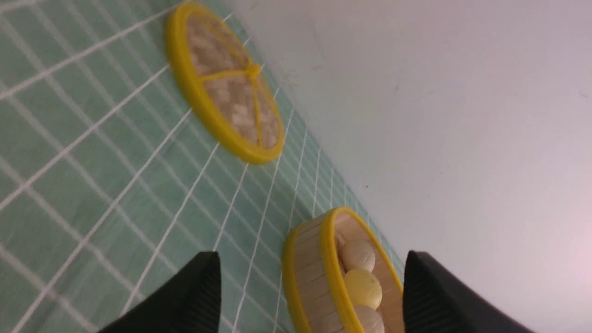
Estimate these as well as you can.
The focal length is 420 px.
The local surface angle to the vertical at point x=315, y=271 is 0 deg.
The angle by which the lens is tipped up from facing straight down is 70 deg.
